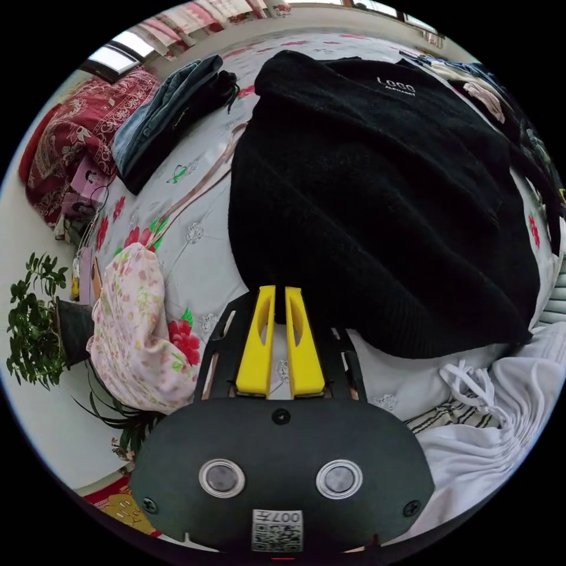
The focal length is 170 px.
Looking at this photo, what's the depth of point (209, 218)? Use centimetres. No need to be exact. It's 29 cm away.
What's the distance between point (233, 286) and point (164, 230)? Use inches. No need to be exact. Close to 10 in.
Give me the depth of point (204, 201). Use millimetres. Its depth is about 297 mm.
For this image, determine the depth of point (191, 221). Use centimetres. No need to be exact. Maybe 30 cm.
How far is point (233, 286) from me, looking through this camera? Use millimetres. That's 275 mm.
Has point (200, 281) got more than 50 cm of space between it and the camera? No
